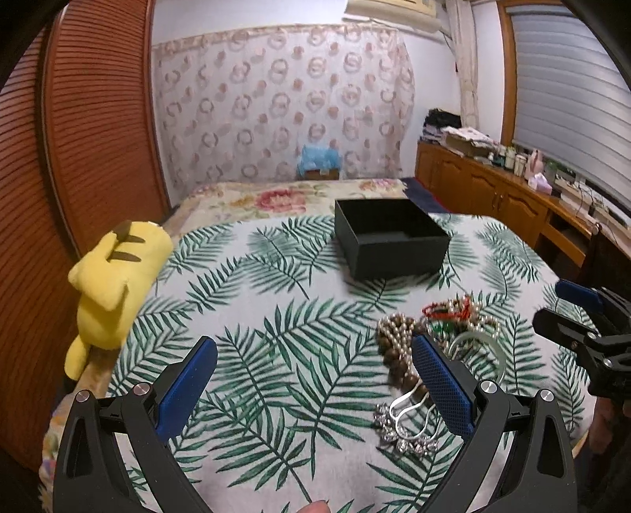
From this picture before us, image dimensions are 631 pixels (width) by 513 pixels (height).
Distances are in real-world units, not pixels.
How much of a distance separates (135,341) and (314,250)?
10.65 inches

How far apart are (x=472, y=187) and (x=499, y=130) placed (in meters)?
0.683

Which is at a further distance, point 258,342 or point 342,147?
point 342,147

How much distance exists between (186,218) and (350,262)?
95.2 centimetres

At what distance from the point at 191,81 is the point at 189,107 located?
255 mm

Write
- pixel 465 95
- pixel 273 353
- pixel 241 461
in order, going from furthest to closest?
pixel 465 95, pixel 273 353, pixel 241 461

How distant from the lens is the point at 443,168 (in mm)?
1720

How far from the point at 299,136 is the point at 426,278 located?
6.600 feet

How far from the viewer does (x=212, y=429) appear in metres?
0.152

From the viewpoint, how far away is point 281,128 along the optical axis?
1832 mm

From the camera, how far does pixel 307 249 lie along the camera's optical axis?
352 millimetres

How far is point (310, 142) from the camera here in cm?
195.7

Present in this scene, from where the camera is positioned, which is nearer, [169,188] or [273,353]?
[273,353]

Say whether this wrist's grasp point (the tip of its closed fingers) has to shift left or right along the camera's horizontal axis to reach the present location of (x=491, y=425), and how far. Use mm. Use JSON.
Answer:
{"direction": "right", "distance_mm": 50}

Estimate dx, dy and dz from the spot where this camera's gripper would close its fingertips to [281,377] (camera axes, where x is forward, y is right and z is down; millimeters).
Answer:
(66, -29, 60)

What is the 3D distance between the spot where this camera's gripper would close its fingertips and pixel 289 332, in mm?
113

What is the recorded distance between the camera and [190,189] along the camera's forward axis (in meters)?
1.996

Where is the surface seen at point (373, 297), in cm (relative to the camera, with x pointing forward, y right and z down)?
(27.3, 6.7, 3.4)

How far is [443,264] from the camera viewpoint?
1.045ft

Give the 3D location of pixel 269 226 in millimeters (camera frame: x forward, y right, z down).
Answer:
(407, -78, -72)

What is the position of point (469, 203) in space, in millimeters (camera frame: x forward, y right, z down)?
(1487, 1142, -478)

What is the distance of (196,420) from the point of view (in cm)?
15.6

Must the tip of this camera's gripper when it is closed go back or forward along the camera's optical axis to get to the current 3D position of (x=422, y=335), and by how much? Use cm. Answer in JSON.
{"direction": "back", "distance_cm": 2.7}

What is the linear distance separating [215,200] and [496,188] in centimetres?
172.7

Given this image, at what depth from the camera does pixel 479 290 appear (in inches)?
10.78

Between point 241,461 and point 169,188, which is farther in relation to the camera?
point 169,188

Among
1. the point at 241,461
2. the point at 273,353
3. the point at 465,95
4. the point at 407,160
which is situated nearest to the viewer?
the point at 241,461
